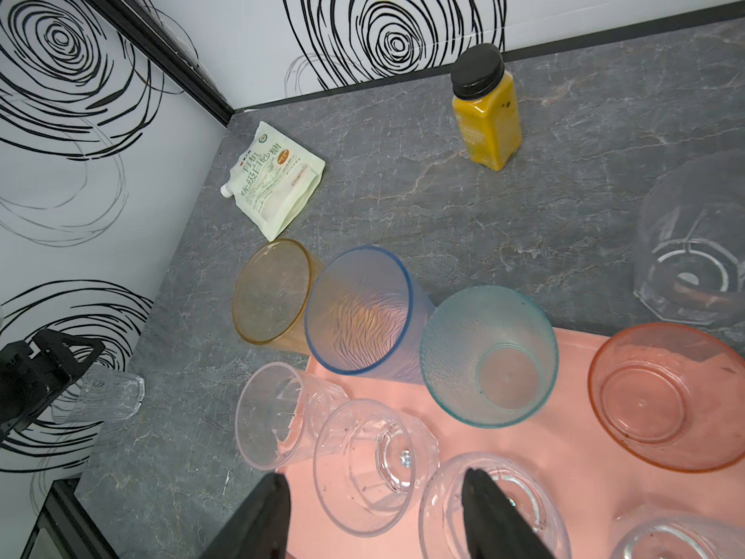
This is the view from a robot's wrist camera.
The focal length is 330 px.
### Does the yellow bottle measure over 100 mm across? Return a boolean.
false

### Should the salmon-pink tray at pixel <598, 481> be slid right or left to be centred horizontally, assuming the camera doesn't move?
left

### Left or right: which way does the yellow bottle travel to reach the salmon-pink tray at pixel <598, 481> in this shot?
right

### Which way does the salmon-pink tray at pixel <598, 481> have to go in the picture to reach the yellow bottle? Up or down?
up

